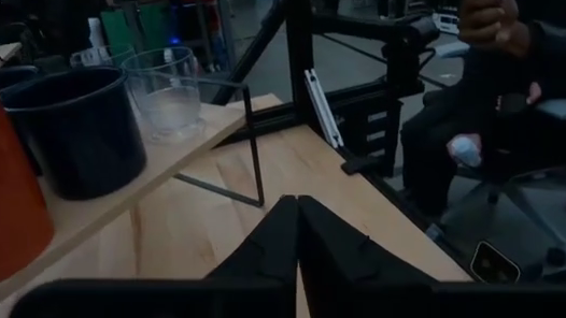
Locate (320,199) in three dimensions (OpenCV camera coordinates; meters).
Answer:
(0.051, 0.056, 0.493)

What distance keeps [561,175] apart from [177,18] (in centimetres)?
302.1

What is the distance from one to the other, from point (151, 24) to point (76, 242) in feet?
10.058

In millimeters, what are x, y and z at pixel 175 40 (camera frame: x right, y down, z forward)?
(-992, -1099, 3165)

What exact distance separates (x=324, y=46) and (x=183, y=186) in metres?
3.718

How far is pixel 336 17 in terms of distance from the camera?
70.8cm

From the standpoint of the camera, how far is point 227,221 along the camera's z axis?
46.9 cm

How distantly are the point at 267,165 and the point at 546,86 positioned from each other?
0.930 metres

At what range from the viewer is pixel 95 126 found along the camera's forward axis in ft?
0.868

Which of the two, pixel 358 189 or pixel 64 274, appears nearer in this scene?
pixel 64 274

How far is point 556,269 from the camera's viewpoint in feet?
4.276

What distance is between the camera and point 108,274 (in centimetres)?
40.7

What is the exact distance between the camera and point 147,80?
343 millimetres

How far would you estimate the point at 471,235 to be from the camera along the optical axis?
1451mm

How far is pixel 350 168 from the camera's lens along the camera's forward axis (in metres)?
0.537

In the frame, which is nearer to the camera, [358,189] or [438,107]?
[358,189]

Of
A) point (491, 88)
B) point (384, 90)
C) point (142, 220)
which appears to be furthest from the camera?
point (491, 88)
